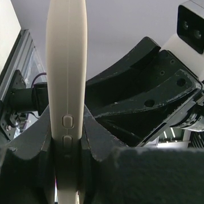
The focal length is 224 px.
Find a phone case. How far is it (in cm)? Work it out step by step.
Location: (67, 42)
Endpoints: (47, 89), (84, 89)
Size in the image = 84 − 47 = 37 px
Actual size ≈ 1.2 cm
Depth = focal length × actual size ÷ size in the image = 224 × 1.2 ÷ 37 = 7.3 cm
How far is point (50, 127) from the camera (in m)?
0.10
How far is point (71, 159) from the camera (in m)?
0.09
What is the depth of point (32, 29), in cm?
79.3
